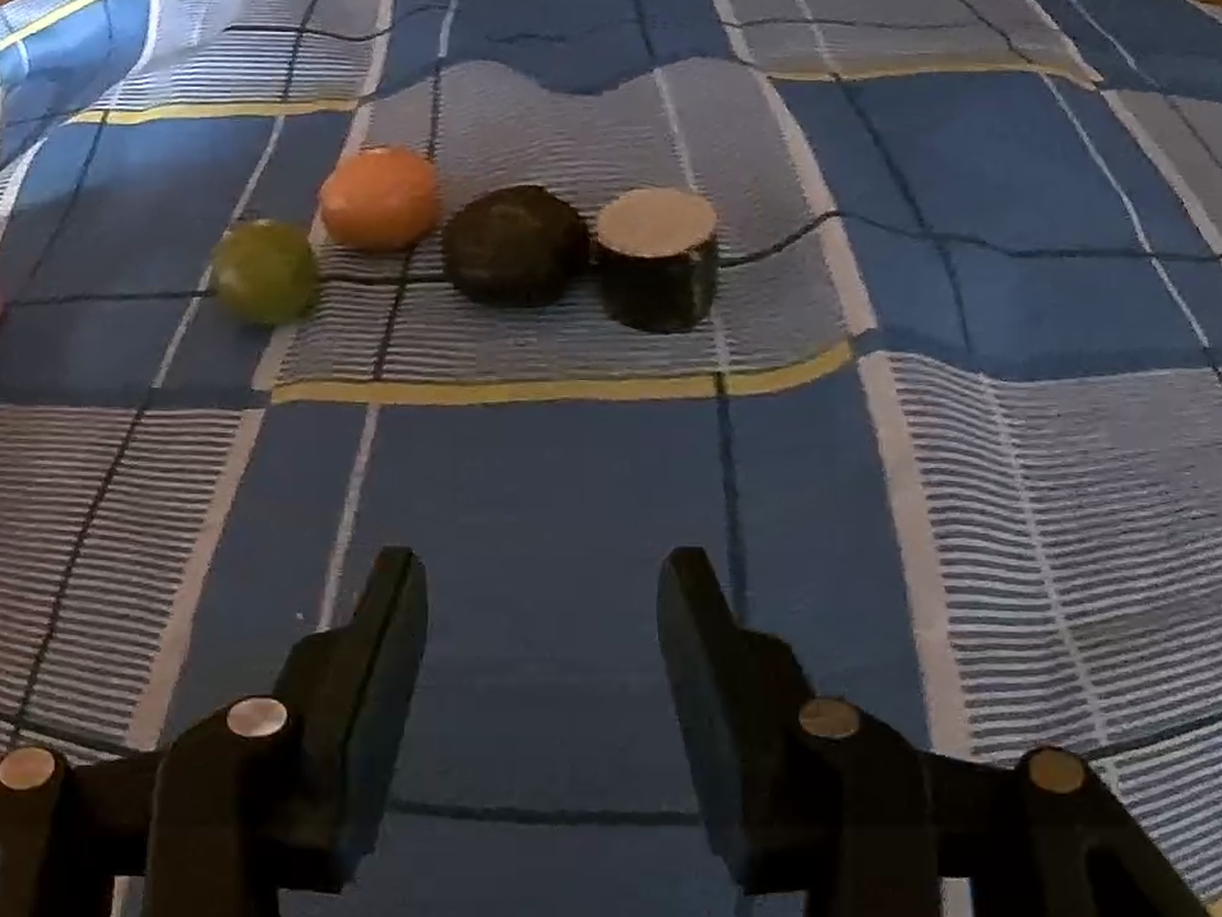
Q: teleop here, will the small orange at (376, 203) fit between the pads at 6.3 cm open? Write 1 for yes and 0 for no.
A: 1
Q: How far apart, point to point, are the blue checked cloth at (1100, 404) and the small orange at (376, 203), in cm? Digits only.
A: 22.1
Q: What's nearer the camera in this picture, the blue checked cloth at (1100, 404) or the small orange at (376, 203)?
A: blue checked cloth
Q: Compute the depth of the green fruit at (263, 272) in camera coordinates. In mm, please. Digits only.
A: 222
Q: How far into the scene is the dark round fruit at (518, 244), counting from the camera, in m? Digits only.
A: 0.218
